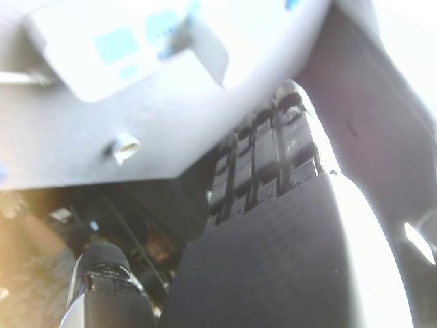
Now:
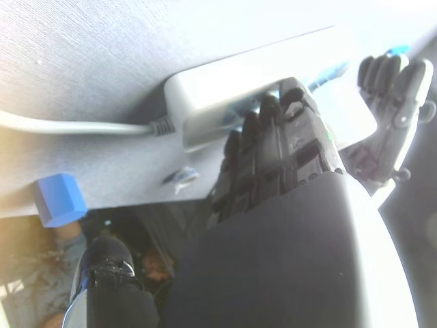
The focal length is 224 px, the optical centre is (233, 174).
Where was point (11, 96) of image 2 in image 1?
out of view
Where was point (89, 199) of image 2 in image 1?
[24, 174]
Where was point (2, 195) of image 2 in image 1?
out of view
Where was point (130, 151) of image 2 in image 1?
[36, 113]
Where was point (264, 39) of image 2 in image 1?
out of view
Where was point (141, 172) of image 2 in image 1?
[67, 140]
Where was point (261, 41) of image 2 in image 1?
out of view
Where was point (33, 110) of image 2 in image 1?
out of view
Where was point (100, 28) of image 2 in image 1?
out of view
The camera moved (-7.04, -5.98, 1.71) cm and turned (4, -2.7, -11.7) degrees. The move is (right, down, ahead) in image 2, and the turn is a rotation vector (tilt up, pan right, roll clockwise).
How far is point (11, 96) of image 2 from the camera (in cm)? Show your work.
Match in image 1: out of view, so can't triangulate
Depth by eye ≈ 10.2 cm
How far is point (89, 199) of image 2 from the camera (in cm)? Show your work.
Match in image 1: (24, 174)
Lens distortion: small
Corrected for the turn = (24, 174) rotated by (-4, 2.7, 11.7) degrees = (46, 150)
Parallax in y = 150 - 199 = -49 px
Pixels from centre = 150 - 174 = -24 px
Depth = (focal length × move down - pixels from centre × move ahead) / parallax = (224 × (-5.98) - (-24) × 1.71) / (-49) = (-1339.52 - (-41.04)) / (-49) = -1298.48 / (-49) = 26.5 cm
